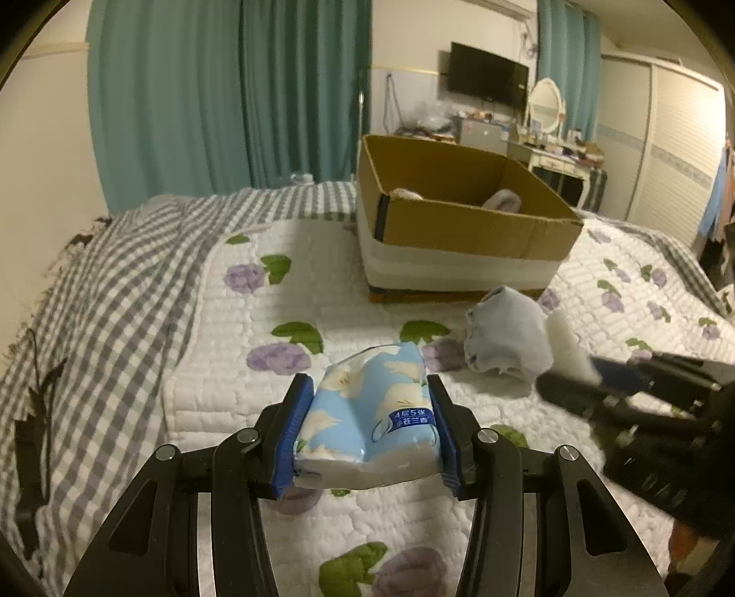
Question: Work out which of point (322, 243) and point (233, 172) is closer to the camera.
Answer: point (322, 243)

Question: Which one is closer to the lens, point (300, 205) or point (561, 298), in this image?
Answer: point (561, 298)

Question: Tell me how far into the scene point (186, 298) sits, measured from the camera. I need it in mm. Number only.
Answer: 236

Question: How far is point (343, 227) from where the picture was taken in mm? Number only.
Answer: 346

Question: Could you estimate how far point (235, 177) is from the camera in mm? Number only.
Answer: 1546

